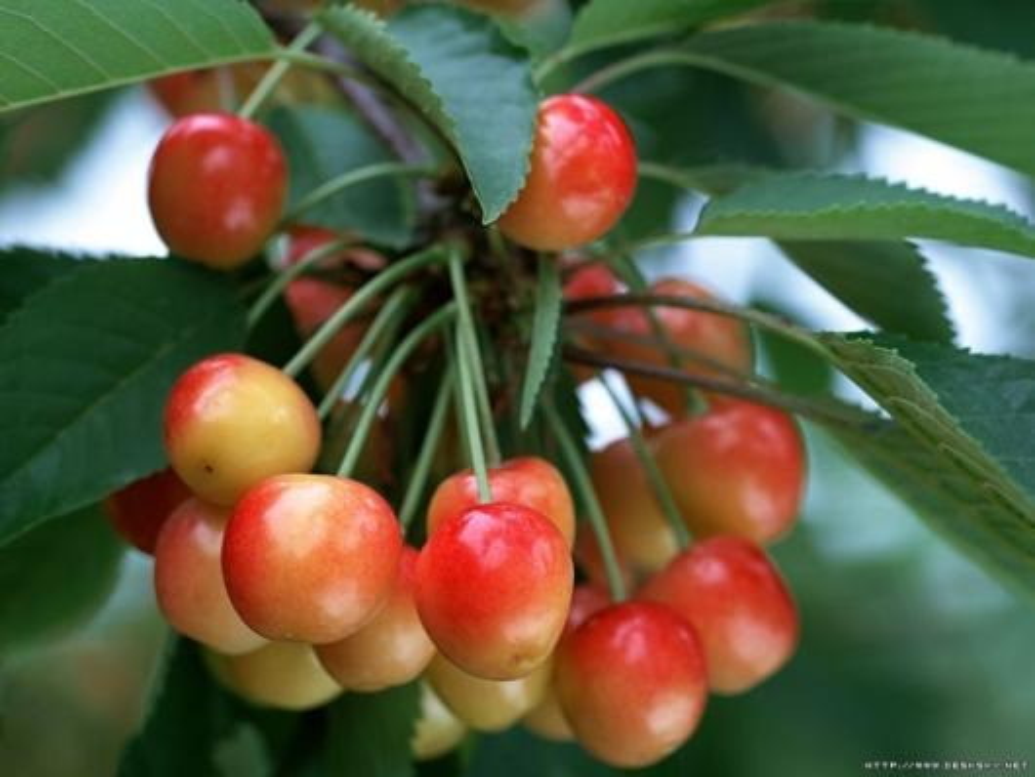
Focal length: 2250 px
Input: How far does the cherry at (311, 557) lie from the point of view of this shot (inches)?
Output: 10.6 inches
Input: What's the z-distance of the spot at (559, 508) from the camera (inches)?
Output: 11.4 inches
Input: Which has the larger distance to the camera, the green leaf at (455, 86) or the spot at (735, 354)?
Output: the spot at (735, 354)
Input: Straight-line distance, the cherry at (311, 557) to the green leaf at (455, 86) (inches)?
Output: 2.6 inches
